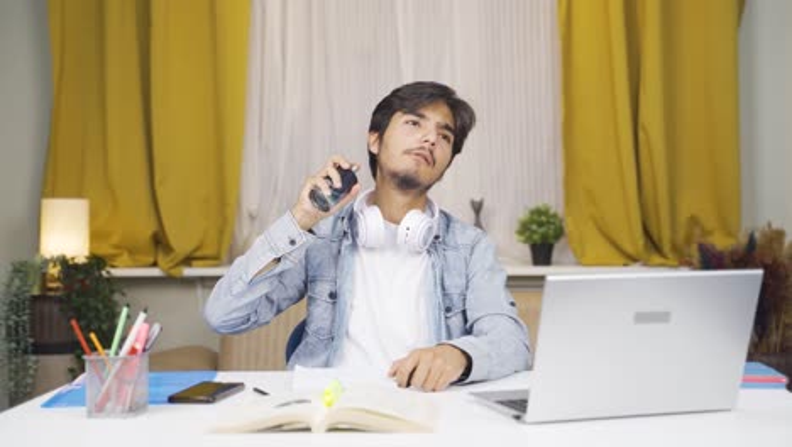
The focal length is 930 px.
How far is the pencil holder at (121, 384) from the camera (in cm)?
132.0
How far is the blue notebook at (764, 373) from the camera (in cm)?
161.6
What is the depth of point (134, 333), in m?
1.354
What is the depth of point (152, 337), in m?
1.393
